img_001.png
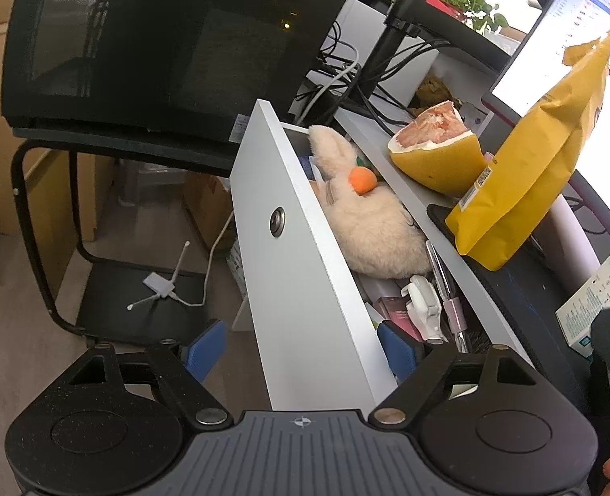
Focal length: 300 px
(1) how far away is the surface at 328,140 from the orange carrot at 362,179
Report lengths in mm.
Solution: 66 mm.
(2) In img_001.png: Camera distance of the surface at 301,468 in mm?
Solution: 44 mm.
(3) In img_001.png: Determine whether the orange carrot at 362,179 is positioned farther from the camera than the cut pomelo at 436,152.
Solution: Yep.
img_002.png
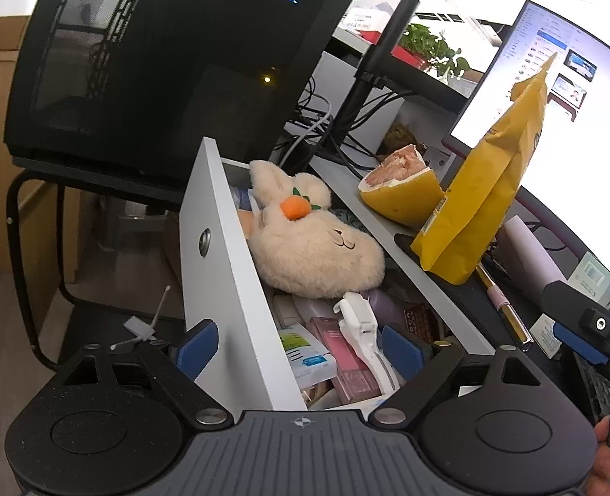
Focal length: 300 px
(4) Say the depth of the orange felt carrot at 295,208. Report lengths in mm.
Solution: 273 mm.
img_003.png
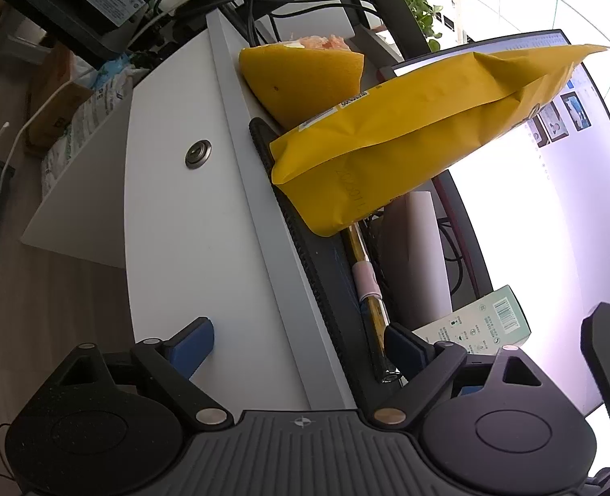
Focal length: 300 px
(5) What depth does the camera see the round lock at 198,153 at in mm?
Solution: 181 mm.
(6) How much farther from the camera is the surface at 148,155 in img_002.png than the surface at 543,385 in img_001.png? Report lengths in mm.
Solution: 298 mm.
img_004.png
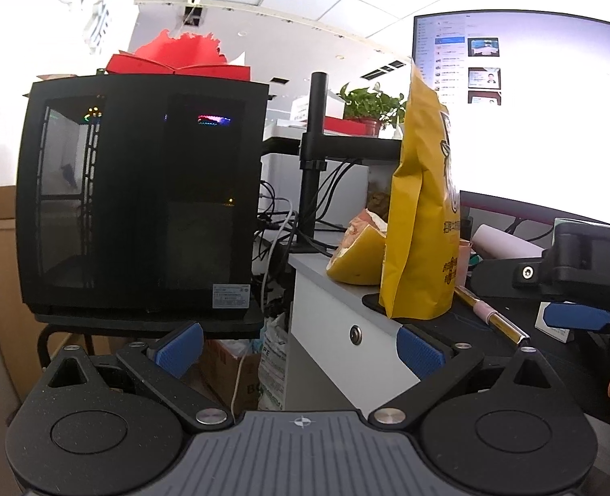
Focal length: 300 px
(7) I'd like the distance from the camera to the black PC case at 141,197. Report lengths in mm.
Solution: 397 mm.
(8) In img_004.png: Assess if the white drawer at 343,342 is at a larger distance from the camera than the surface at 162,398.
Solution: Yep.
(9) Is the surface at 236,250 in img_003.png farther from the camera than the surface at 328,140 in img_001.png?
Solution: Nope.
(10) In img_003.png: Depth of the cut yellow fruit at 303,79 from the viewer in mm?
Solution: 156 mm.
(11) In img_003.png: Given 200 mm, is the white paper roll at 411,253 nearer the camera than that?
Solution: Nope.
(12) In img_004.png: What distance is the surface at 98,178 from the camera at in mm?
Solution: 365 mm.
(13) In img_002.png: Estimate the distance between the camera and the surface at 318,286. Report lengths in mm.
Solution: 239 mm.
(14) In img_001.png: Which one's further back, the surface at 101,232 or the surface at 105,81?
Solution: The surface at 101,232.
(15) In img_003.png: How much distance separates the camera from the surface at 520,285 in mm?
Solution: 289 mm.
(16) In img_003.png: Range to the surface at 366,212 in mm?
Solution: 158 mm.
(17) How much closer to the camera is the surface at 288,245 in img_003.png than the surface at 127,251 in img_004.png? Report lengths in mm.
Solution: 267 mm.
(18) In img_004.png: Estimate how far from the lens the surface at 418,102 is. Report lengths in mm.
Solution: 217 mm.
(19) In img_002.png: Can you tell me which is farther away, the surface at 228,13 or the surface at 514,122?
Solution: The surface at 228,13.
